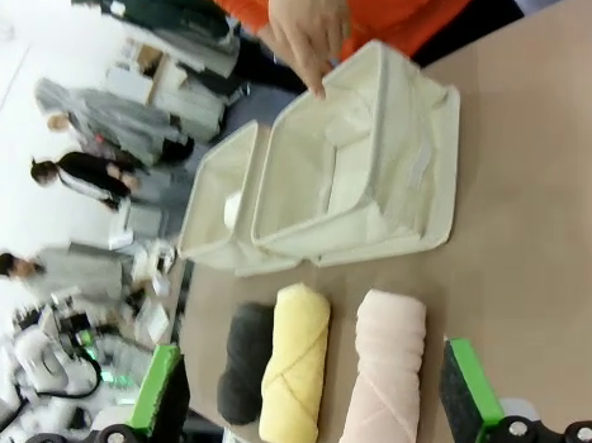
Prompt: What is the true 3D distance from the pink towel near x=380, y=391 to the spot at x=12, y=57? Round it.
Response: 202 in

Prompt: From the camera's viewpoint, is the spot at x=151, y=260 closer in than the pink towel near x=380, y=391?
Response: No

Prompt: Which is farther out, the spot at x=160, y=379 or the spot at x=548, y=65?
Response: The spot at x=548, y=65

